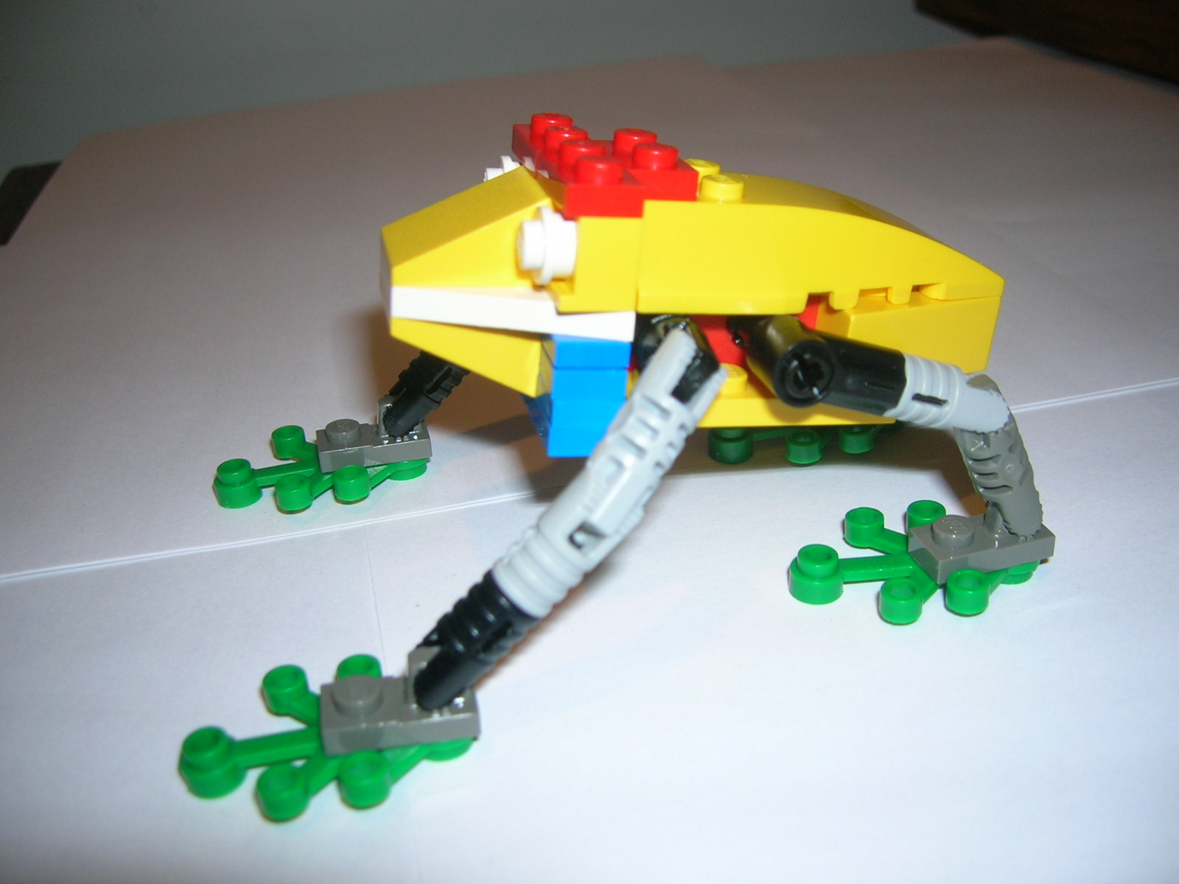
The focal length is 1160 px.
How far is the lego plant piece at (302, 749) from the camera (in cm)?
12.3
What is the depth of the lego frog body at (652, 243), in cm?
13.6
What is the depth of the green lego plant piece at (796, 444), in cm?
17.8
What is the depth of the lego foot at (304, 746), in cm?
12.3
